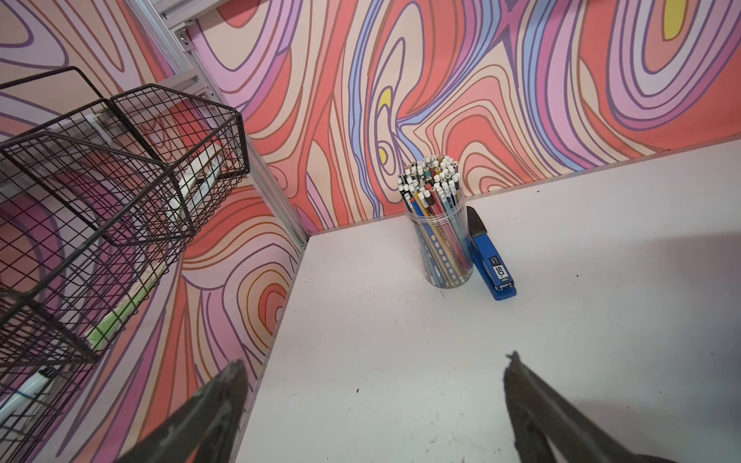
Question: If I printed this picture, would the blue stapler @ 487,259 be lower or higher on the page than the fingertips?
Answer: higher

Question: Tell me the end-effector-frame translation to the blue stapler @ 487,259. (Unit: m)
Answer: right by 0.176 meters, down by 0.131 meters and forward by 0.270 meters

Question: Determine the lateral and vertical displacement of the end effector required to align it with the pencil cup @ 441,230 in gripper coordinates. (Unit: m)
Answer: right by 0.095 meters and down by 0.076 meters

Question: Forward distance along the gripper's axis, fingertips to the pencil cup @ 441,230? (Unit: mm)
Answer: roughly 253 millimeters

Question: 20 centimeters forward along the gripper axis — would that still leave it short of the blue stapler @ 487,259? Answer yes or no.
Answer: yes

